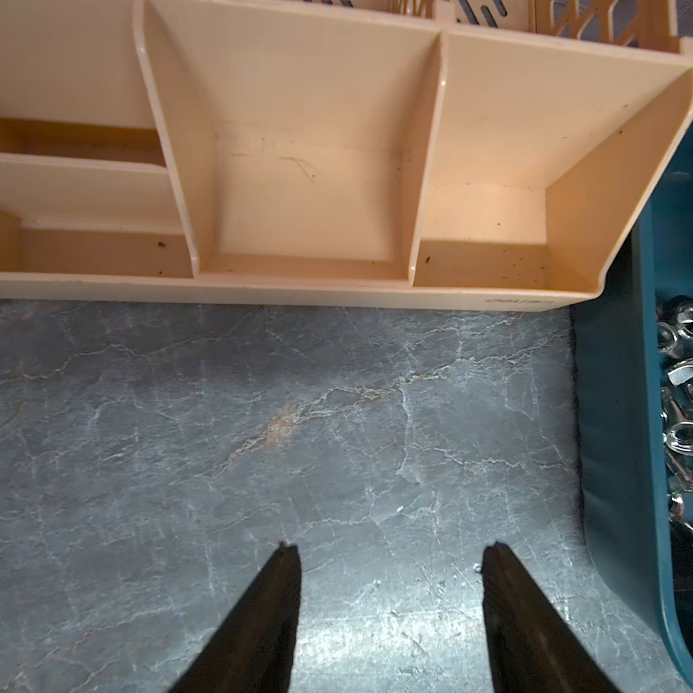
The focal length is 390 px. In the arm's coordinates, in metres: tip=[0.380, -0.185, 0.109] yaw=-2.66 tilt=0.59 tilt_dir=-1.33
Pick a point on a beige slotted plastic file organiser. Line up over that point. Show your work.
Beige slotted plastic file organiser: at (16, 205)
Going straight down, the gripper lands at: (360, 472)
Error right in the picture: about -0.135 m
Error up in the picture: about 0.106 m
Picture right, in the arm's axes = (cos(yaw), sin(yaw)) = (cos(-2.66), sin(-2.66)) = (-0.886, -0.463)
Picture up, in the arm's axes = (-sin(yaw), cos(yaw)) = (0.463, -0.886)
Move = error right * picture right + error up * picture up = -0.135 * (-0.886, -0.463) + 0.106 * (0.463, -0.886) = (0.169, -0.031) m
Target = tip + move = (0.380, -0.185) + (0.169, -0.031) = (0.549, -0.216) m
Length of the move = sqrt(0.169^2 + (-0.031)^2) = 0.172 m
Lined up already (within 0.02 m)? 0.172 >= 0.02, so no
